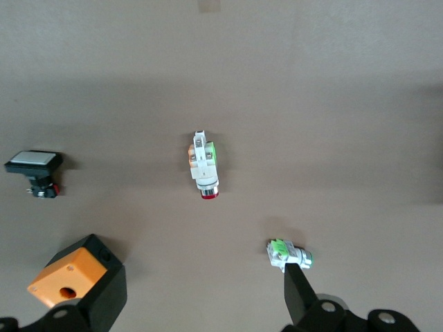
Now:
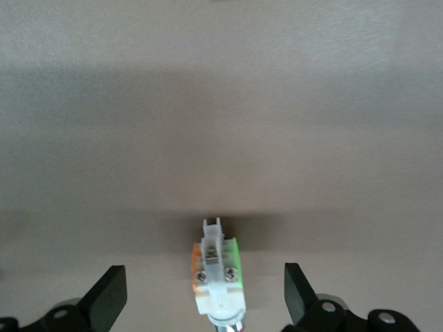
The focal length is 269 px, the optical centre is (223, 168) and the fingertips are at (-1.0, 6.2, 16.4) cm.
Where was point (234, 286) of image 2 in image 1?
[211, 161]
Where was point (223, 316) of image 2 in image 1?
[205, 182]
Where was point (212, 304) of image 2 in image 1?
[199, 172]
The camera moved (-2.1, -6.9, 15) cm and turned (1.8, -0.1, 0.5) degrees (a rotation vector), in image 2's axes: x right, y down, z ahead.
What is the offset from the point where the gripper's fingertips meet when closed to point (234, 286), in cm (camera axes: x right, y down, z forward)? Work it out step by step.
Same point in image 1: (211, 161)
Lens distortion: small
Without the rotation = (211, 161) rotated by (-1.8, 0.1, -0.5) degrees = (211, 170)
Disparity in y = 170 − 286 = -116 px
Pixels from centre = 170 − 168 = 2 px
Depth = (focal length × move down − pixels from centre × move ahead) / disparity = (269 × (-6.9) − 2 × 15) / (-116) = (-1856.1 − 30) / (-116) = -1886.1 / (-116) = 16.3 cm
Right of the camera = (x − centre x) × depth / focal length = (234 − 223) × 16.3 / 269 = 0.7 cm
Down from the camera = (y − centre y) × depth / focal length = (286 − 168) × 16.3 / 269 = 7.2 cm
From the fingertips = (right, down, depth) − fingertips = (0.7, 7.2, 16.3) − (-1.0, 6.2, 16.4) = (1.7, 1.0, -0.1) cm
Would the fingertips close on that exact spot? yes
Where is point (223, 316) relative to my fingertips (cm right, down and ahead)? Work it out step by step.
Same point in image 1: (205, 182)
Lens distortion: small
Without the rotation = (205, 182) rotated by (-1.8, 0.1, -0.5) degrees = (206, 191)
Disparity in y = 191 − 316 = -125 px
Pixels from centre = 191 − 168 = 23 px
Depth = (focal length × move down − pixels from centre × move ahead) / disparity = (269 × (-6.9) − 23 × 15) / (-125) = (-1856.1 − 345) / (-125) = -2201.1 / (-125) = 17.6 cm
Right of the camera = (x − centre x) × depth / focal length = (223 − 223) × 17.6 / 269 = 0.0 cm
Down from the camera = (y − centre y) × depth / focal length = (316 − 168) × 17.6 / 269 = 9.7 cm
From the fingertips = (right, down, depth) − fingertips = (0.0, 9.7, 17.6) − (-1.0, 6.2, 16.4) = (1.0, 3.5, 1.2) cm
Would the fingertips close on that exact spot? no
